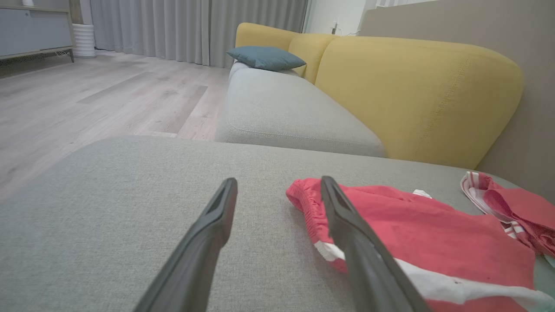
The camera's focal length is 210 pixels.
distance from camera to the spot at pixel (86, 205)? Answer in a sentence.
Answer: From the viewpoint of this photo, the spot at pixel (86, 205) is 24.3 centimetres away.
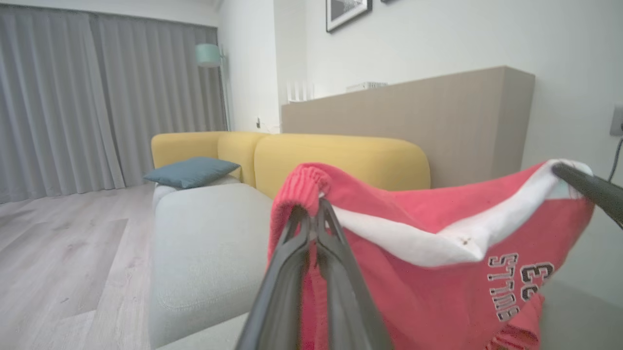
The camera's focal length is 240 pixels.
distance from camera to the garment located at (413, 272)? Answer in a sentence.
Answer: From the viewpoint of this photo, the garment located at (413, 272) is 14.4 centimetres away.
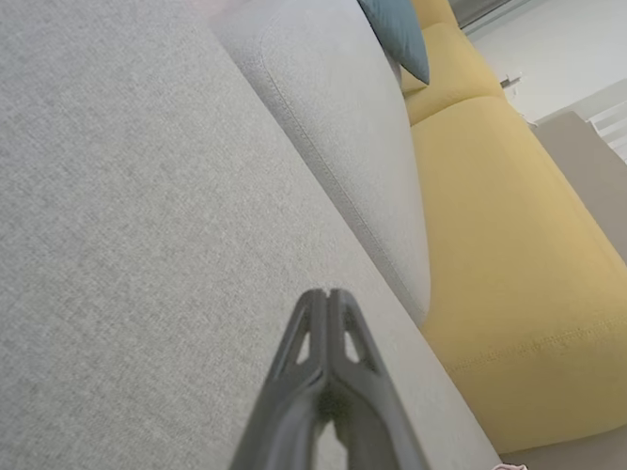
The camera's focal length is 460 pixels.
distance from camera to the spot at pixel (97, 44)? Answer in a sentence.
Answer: From the viewpoint of this photo, the spot at pixel (97, 44) is 24.2 centimetres away.
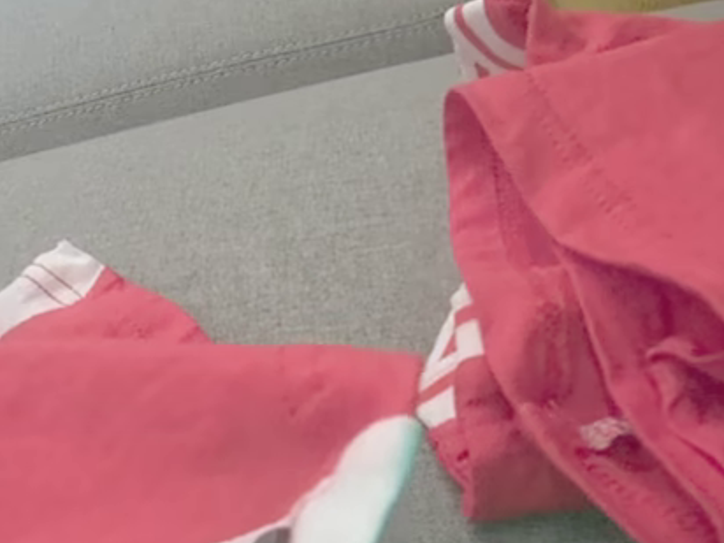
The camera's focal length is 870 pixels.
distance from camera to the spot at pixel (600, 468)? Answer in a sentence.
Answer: From the viewpoint of this photo, the spot at pixel (600, 468) is 15.7 centimetres away.
